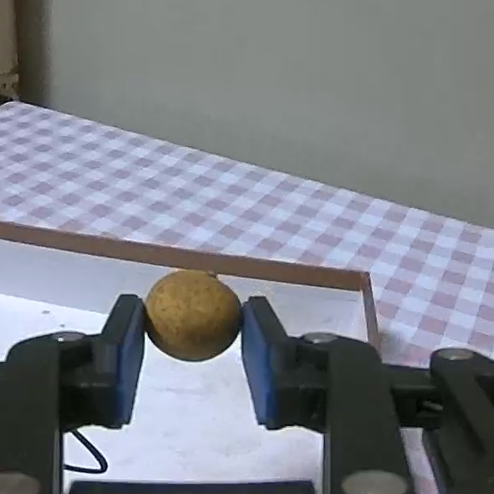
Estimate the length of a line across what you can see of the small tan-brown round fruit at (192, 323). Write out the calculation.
True span ≈ 2.0 cm
Opposite edges: (192, 271), (192, 360)
Span in pixels = 360 − 271 = 89 px
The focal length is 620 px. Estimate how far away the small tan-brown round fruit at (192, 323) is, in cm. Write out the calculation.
Depth = focal length × true span / span in pixels = 620 × 2.0 / 89 = 13.9 cm
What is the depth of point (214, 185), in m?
0.480
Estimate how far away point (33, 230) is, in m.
0.313
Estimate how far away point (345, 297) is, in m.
0.281
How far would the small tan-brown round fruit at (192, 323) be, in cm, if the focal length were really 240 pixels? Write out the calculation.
Depth = focal length × true span / span in pixels = 240 × 2.0 / 89 = 5.4 cm
